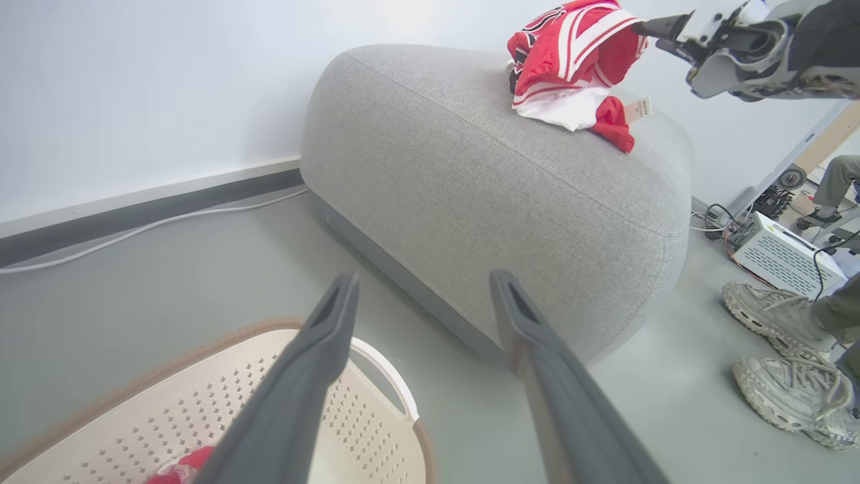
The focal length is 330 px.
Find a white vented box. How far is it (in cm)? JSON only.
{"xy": [775, 253], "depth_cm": 103.2}
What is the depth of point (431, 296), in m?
0.47
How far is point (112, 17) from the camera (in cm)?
34.2
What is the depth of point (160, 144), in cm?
47.4
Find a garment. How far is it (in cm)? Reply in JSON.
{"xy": [578, 48], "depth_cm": 34.0}
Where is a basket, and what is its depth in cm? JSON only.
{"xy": [168, 415], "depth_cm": 27.3}
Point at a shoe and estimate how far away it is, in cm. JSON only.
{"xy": [775, 311], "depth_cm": 81.0}
